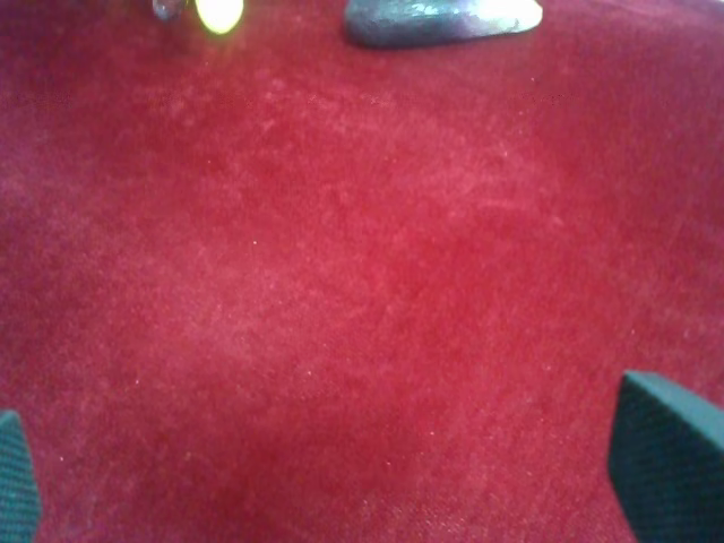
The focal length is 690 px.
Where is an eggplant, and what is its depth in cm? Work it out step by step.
Pixel: (441, 20)
Edges: (345, 24), (537, 24)
Size in pixels = 537 − 345 = 192 px
Actual size ≈ 15.3 cm
Distance = focal length × actual size ÷ size in pixels = 690 × 15.3 ÷ 192 = 55.0 cm
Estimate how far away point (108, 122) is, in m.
0.532
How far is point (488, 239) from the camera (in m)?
0.451
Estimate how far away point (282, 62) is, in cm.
56.0
